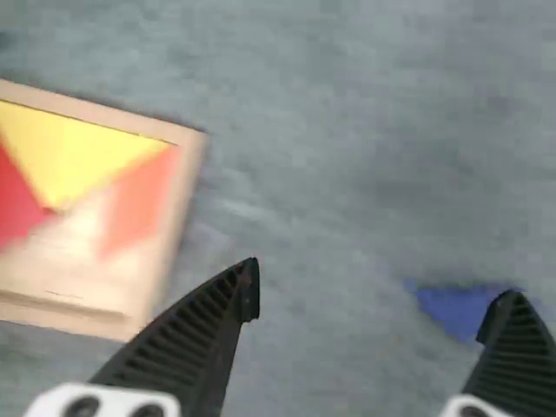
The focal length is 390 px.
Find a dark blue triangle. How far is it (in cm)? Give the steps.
Location: (453, 306)
Edges: (459, 339), (461, 287)
Size in the image = √((461 - 459)² + (339 - 287)²) = 52 px
Real size ≈ 3.1 cm
Distance from the camera = focal length · real size / size in the image = 390 · 3.1 / 52 = 23.2 cm
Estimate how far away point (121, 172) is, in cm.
20.7
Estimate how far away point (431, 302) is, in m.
0.230
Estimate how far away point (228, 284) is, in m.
0.112
